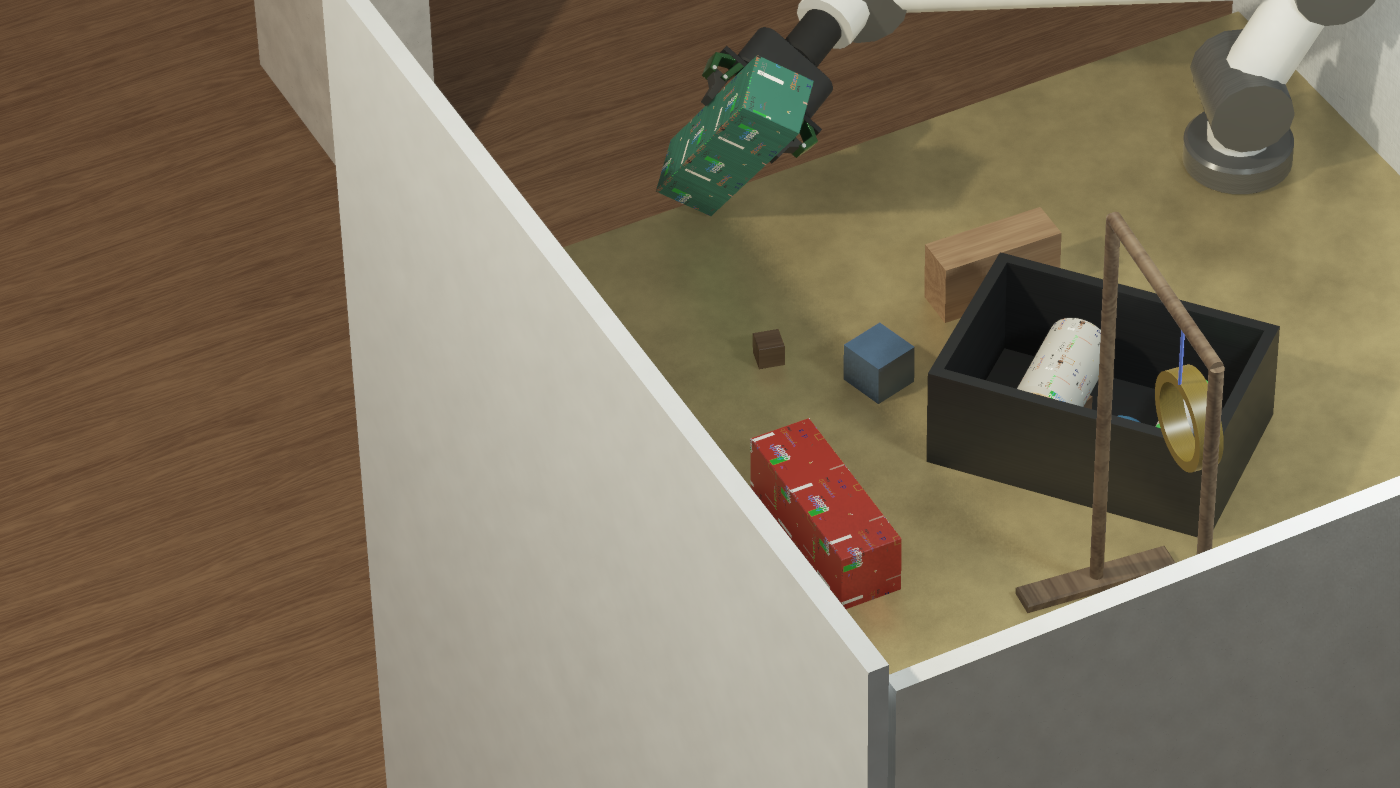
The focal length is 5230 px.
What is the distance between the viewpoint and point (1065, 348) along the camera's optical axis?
17.208 feet

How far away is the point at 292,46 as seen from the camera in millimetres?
7091

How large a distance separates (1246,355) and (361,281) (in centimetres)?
90.8

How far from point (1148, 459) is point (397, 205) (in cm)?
78.3

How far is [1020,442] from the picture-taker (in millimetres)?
5202

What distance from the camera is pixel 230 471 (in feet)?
21.81

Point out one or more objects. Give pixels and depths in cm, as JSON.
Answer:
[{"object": "cube", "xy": [768, 349], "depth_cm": 536.5}, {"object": "box", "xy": [735, 135], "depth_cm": 539.9}]

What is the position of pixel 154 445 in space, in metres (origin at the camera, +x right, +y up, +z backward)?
(-0.698, -0.066, -6.687)

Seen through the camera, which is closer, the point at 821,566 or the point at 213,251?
the point at 821,566

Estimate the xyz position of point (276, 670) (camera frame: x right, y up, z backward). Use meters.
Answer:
(-0.517, -0.338, -6.383)

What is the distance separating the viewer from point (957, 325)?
524.6 cm

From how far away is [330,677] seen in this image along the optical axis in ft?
20.91

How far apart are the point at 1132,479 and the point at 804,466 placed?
0.33 metres

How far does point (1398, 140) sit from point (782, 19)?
73.77 inches

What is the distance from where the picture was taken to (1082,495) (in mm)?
5214

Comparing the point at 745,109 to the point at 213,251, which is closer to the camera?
the point at 745,109

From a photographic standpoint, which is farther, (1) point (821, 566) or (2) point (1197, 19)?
(2) point (1197, 19)

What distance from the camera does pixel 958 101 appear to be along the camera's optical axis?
717.7 centimetres
